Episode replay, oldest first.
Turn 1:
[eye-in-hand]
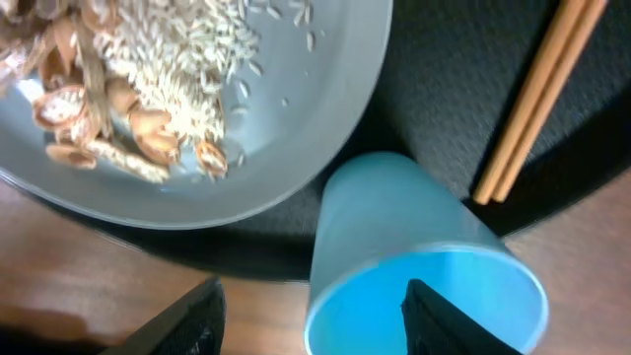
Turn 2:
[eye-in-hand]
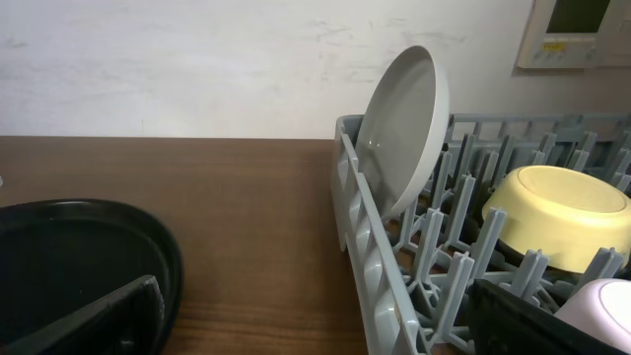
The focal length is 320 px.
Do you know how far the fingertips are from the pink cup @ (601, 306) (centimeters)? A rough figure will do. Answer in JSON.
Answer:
{"value_cm": 16}
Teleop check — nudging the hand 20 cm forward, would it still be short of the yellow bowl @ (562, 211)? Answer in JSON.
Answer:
{"value": false}
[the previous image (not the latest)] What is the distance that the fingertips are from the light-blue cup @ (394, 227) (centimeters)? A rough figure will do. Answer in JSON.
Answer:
{"value_cm": 3}
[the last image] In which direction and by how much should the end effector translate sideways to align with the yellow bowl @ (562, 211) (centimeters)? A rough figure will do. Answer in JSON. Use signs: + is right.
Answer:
{"right_cm": 20}
